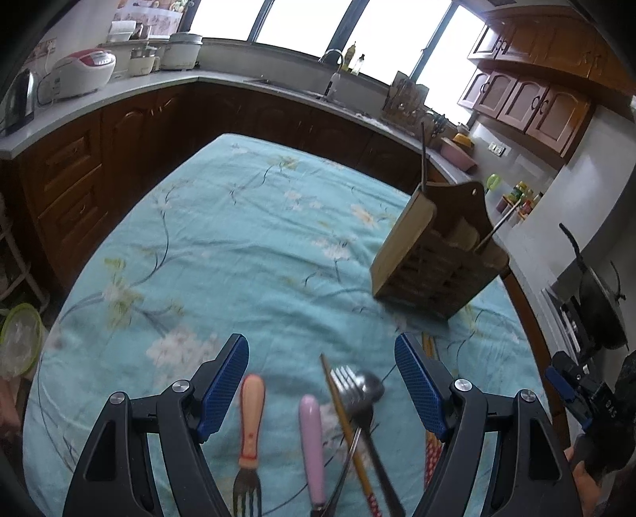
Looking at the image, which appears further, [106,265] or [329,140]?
[329,140]

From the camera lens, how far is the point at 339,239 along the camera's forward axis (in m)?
0.390

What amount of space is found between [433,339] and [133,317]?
0.372 meters

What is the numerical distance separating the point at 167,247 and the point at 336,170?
44.9cm

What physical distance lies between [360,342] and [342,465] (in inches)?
5.62

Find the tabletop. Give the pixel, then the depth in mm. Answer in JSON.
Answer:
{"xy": [219, 247], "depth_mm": 291}

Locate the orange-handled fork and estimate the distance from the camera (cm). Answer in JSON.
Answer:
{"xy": [251, 418], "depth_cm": 17.3}

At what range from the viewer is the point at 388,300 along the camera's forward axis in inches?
13.39

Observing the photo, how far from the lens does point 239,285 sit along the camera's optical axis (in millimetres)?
267

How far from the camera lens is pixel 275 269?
0.302 meters

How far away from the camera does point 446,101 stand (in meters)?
1.564

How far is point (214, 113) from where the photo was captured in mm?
1175

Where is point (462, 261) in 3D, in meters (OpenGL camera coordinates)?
(0.182, 0.014, -0.276)

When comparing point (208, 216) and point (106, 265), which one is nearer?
point (106, 265)

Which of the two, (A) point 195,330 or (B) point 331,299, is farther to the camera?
(B) point 331,299

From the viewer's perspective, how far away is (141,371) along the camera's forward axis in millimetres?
158

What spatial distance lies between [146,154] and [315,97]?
112.7cm

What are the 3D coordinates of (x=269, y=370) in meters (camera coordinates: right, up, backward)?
(-0.045, -0.091, -0.216)

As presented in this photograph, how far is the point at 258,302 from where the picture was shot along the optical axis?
26.3 cm
